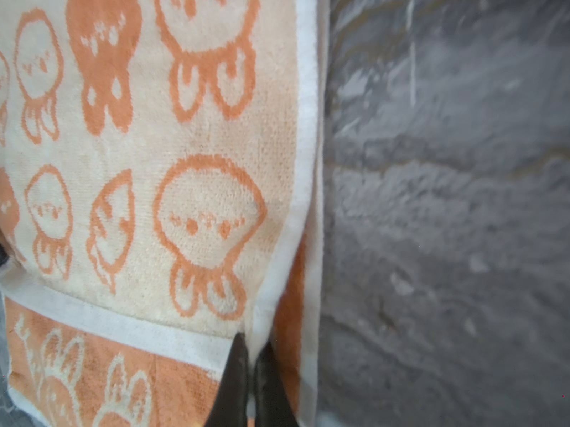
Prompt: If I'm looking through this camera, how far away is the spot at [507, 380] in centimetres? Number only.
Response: 7.6

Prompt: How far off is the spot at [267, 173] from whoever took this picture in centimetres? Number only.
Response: 8.5

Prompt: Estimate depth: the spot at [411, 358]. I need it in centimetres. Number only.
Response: 8.2

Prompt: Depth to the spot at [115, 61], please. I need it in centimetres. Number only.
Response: 9.4

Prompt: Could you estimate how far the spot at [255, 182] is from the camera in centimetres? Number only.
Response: 8.6

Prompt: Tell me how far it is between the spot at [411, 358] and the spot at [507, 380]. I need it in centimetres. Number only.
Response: 2.2

